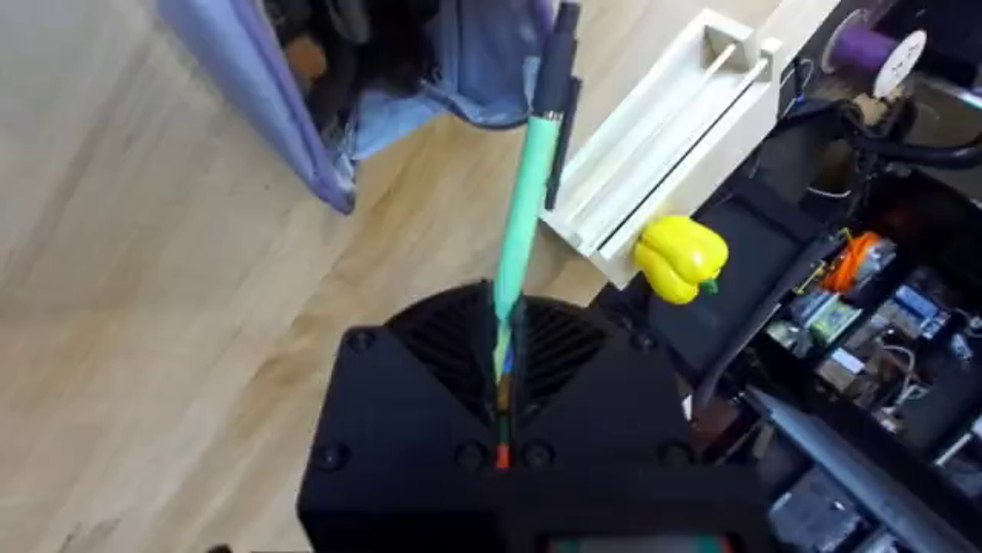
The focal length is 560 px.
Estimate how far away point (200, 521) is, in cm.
39.9
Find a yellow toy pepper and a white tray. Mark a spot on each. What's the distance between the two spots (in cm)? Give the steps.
Yellow toy pepper: pixel (682, 255), depth ≈ 38.5 cm
White tray: pixel (674, 139), depth ≈ 40.6 cm
Difference across the image ≈ 8.5 cm
Depth difference = 40.6 - 38.5 = 2.1 cm
Total distance = √(difference across the image² + depth difference²) = √(8.5² + 2.1²) = 8.8 cm
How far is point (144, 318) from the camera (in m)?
0.27
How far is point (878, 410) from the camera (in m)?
3.24
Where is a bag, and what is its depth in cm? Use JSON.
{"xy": [263, 92], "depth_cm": 15.8}
